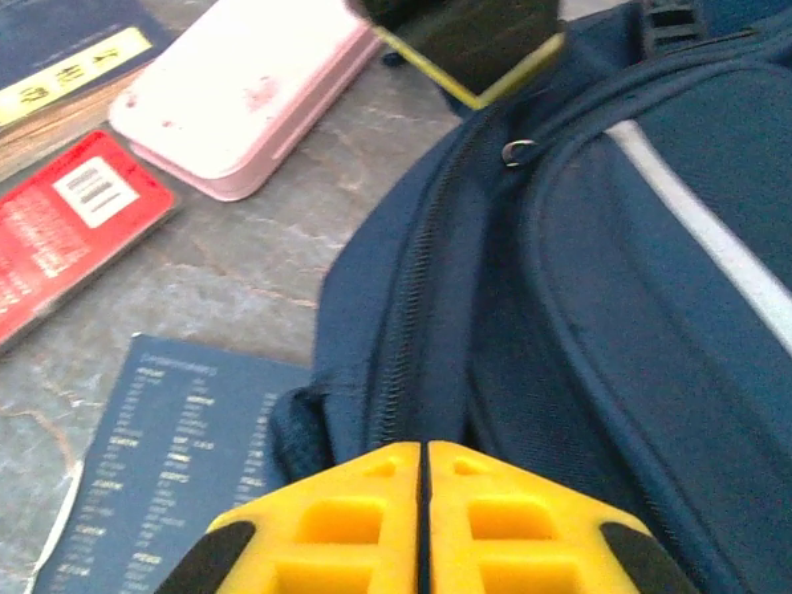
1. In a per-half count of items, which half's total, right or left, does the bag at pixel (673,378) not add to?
left
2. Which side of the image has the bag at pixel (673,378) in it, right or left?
right
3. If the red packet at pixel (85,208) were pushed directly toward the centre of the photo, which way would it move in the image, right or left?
right
